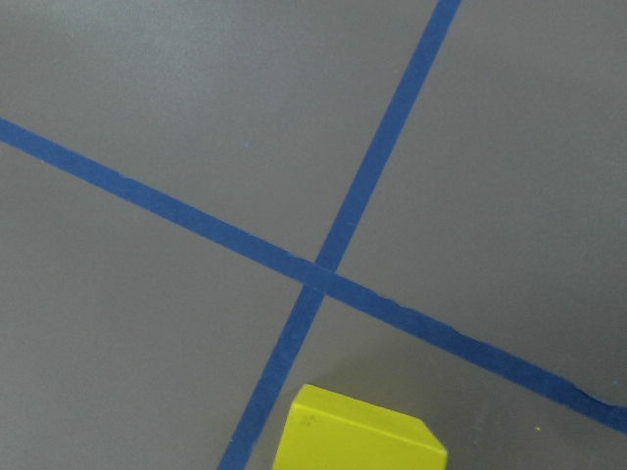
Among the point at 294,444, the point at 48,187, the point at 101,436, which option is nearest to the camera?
the point at 294,444

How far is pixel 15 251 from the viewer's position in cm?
20.5

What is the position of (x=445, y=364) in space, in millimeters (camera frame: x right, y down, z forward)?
(54, 53, 187)

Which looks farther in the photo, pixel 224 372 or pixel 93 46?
pixel 93 46

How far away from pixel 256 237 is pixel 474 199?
0.10 metres

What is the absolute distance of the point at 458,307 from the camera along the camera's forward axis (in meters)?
0.19

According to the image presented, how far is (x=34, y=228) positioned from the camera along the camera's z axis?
20.7 centimetres

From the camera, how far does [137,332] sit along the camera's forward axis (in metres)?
0.20

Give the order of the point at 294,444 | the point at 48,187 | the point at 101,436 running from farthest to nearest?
the point at 48,187 → the point at 101,436 → the point at 294,444

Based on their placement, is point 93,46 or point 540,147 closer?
point 540,147

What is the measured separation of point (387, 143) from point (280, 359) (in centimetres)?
10.6

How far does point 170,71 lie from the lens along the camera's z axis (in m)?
0.22

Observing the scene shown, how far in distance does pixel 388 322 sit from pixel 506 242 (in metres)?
0.06

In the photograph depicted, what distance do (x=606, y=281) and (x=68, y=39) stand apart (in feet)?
0.89

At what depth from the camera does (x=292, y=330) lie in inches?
7.59

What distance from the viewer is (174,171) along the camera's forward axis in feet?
0.68

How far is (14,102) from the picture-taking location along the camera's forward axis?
0.717ft

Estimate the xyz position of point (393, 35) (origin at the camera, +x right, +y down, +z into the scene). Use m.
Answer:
(0.038, -0.095, 0.214)

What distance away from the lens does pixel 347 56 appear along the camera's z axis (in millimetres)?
214

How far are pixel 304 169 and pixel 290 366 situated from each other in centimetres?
8.6

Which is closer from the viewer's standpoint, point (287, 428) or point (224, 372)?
point (287, 428)

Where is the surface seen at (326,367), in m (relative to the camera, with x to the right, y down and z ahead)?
(0.005, 0.054, 0.189)

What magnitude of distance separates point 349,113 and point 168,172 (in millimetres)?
87
